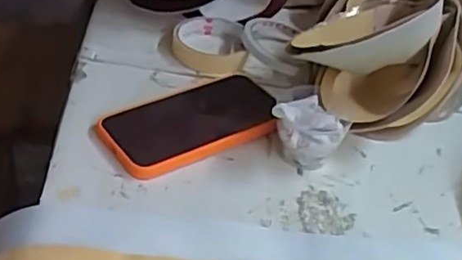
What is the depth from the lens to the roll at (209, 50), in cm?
63.0
